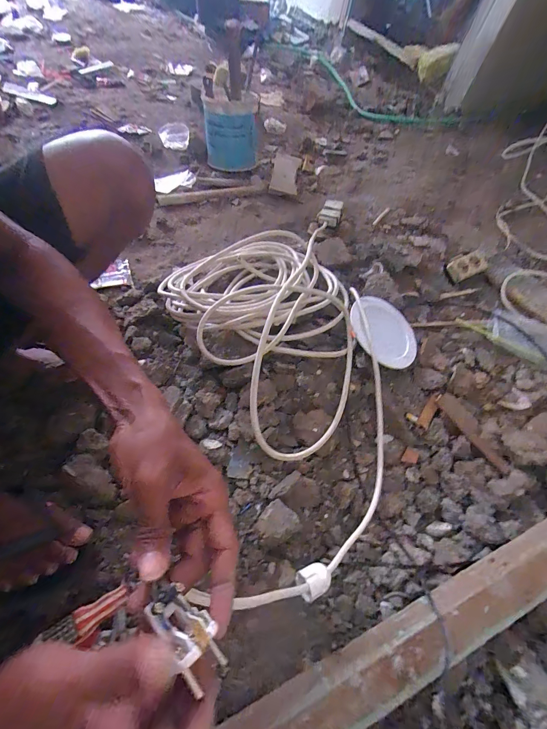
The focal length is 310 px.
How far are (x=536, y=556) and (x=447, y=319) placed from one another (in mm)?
525

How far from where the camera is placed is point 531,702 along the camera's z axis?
1.270 ft

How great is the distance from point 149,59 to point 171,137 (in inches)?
30.76

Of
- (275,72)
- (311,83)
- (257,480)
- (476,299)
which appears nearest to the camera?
(257,480)

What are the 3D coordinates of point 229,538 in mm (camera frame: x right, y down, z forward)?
(-32, 125, 221)

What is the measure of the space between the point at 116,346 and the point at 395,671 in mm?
495

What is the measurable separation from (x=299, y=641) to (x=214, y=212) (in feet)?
3.329

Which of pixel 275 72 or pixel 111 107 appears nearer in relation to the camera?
pixel 111 107

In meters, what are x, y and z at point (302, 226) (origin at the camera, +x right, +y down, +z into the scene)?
(0.086, -0.407, 0.909)

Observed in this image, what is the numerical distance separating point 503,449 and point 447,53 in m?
1.628

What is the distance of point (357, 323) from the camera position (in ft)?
2.148

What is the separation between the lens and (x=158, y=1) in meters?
1.761

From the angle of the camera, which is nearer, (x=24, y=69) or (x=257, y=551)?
(x=257, y=551)

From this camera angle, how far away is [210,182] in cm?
97.7

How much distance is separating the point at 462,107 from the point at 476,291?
3.761 feet

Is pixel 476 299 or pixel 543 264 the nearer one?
pixel 476 299

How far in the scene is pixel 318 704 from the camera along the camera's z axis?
0.354 meters

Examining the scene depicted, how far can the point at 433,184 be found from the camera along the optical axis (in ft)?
3.823

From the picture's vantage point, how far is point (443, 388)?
669mm

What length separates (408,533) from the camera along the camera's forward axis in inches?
20.78

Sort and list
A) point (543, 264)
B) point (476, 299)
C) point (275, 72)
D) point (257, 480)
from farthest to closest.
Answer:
point (275, 72)
point (543, 264)
point (476, 299)
point (257, 480)

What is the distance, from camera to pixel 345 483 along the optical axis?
547 millimetres

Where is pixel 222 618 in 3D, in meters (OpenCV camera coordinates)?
(-0.033, 0.162, 0.197)
